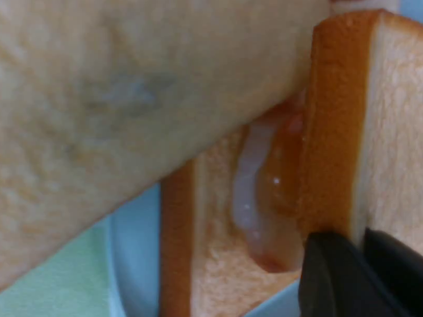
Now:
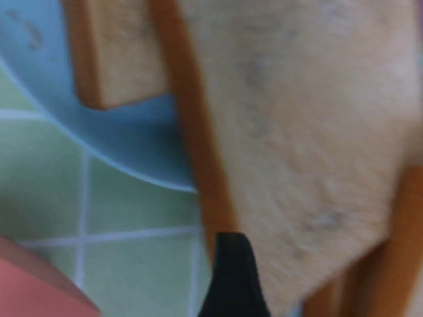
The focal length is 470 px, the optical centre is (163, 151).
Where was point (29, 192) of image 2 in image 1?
out of view
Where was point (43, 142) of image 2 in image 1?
out of view
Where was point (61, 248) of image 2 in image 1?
out of view
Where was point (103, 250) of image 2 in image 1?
out of view
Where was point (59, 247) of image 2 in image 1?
out of view
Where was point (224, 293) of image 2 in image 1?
on the gripper
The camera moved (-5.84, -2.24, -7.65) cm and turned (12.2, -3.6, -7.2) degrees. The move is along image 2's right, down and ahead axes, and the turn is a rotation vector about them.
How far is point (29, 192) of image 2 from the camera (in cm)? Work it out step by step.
Same point in image 1: out of view, so can't triangulate
Depth by eye: about 14.6 cm
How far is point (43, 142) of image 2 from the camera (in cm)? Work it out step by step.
Same point in image 1: out of view, so can't triangulate
Depth by eye: about 14.7 cm
